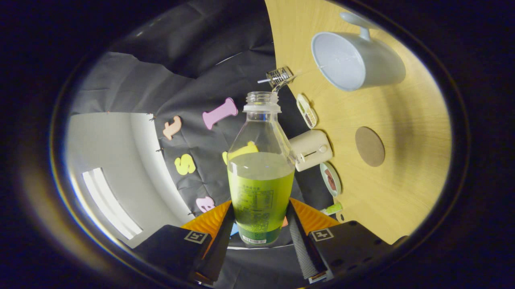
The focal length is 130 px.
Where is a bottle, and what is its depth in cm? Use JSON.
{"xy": [260, 155], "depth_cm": 8.9}
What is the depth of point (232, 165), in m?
0.09
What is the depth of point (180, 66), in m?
0.62
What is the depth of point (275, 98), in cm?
9.3
